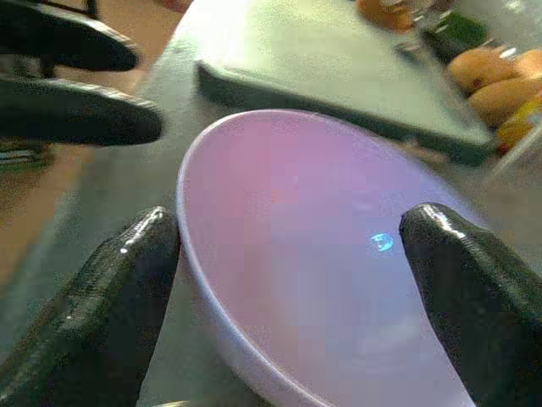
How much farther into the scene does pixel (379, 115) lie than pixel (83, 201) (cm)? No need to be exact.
11 centimetres
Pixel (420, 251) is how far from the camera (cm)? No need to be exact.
9 centimetres
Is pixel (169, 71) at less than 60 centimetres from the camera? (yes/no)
Yes
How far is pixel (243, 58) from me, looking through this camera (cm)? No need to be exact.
29 centimetres
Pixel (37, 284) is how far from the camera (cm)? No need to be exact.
14 centimetres
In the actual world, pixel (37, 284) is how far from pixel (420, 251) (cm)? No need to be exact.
15 centimetres
